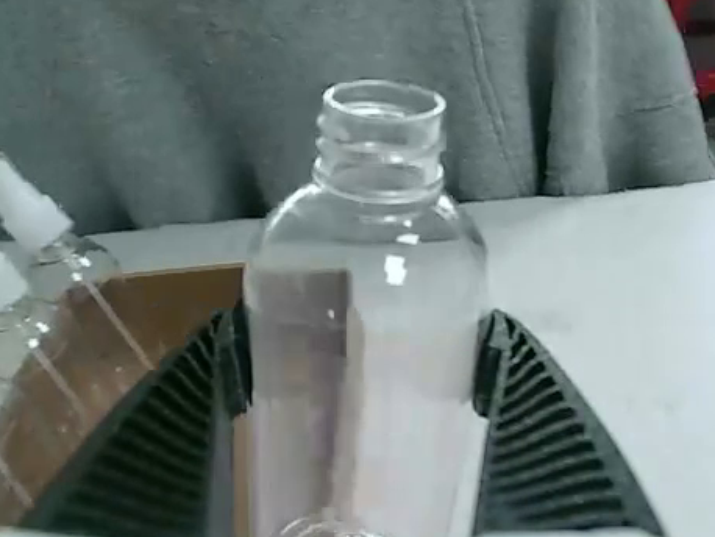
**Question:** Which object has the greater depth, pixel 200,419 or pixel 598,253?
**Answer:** pixel 598,253

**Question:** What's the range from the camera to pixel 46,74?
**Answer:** ~45.7 cm

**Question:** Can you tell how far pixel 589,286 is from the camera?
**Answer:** ~45.0 cm

